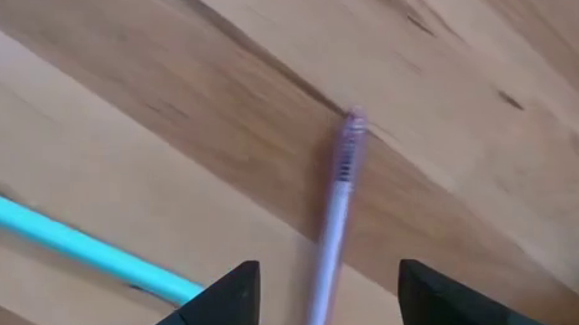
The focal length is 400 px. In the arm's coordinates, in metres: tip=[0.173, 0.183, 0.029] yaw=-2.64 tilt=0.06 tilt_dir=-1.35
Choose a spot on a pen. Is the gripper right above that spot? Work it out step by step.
Pen: at (327, 257)
Where the gripper would land: (323, 225)
Offset right in the image ~ 0.002 m
Offset up in the image ~ -0.013 m
Image right, in the arm's axes = (cos(yaw), sin(yaw)) = (cos(-2.64), sin(-2.64)) = (-0.877, -0.481)
Image up, in the arm's axes = (-sin(yaw), cos(yaw)) = (0.481, -0.877)
Move = offset right * image right + offset up * image up = 0.002 * (-0.877, -0.481) + (-0.013) * (0.481, -0.877) = (-0.008, 0.010) m
Goal = tip + move = (0.173, 0.183) + (-0.008, 0.010) = (0.165, 0.193) m
Distance to move = sqrt((-0.008)**2 + 0.010**2) = 0.013 m
Lined up (within 0.02 m)? 0.013 < 0.02, so yes
